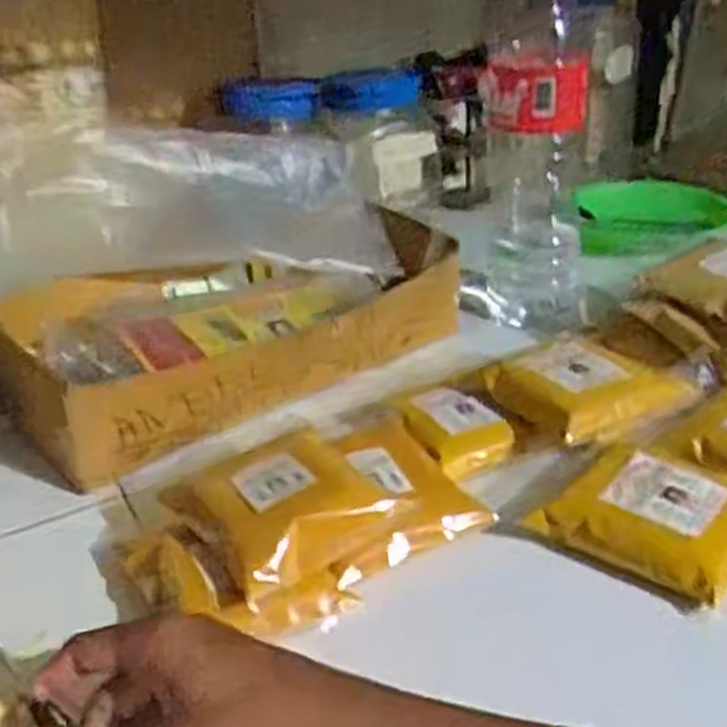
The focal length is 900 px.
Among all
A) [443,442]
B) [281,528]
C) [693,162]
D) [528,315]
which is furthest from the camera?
[693,162]

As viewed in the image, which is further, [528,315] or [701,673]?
[528,315]

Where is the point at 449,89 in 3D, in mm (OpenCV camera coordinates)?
(106, -339, 1110)

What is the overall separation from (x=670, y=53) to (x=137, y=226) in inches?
30.14

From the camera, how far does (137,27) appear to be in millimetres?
965

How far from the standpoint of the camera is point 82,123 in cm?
75.5

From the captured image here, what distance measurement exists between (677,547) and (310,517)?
21.0 centimetres

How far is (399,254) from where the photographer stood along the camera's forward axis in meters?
0.831

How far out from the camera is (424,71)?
1.074 m

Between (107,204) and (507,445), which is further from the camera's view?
(107,204)

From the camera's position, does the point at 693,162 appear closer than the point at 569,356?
No

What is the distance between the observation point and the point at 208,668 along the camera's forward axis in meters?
0.382

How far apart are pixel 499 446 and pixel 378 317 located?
0.165 m

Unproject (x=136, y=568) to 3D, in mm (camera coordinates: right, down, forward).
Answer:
(-134, 121, 534)

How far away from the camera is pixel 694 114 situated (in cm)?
116.3

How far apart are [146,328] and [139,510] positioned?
0.509ft

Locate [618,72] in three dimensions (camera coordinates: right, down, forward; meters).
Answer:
(0.316, -0.361, 1.109)

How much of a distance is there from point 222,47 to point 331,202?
302 millimetres

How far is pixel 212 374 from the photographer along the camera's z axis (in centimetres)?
64.5

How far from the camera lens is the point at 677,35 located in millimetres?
1141

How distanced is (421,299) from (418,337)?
3.4 cm

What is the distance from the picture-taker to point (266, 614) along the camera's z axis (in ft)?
1.561

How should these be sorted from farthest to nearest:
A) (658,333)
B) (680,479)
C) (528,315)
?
(528,315)
(658,333)
(680,479)
